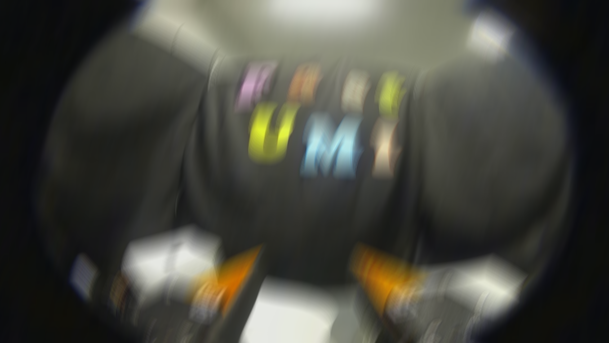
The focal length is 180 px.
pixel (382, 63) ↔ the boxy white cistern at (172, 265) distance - 328 cm
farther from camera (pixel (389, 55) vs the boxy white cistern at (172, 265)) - pixel (389, 55)
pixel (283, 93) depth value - 134 cm
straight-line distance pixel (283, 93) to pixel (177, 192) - 120 cm
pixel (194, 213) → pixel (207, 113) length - 91 cm
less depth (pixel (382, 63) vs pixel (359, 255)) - pixel (359, 255)
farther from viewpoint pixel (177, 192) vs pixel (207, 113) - pixel (207, 113)
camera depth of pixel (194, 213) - 112 cm
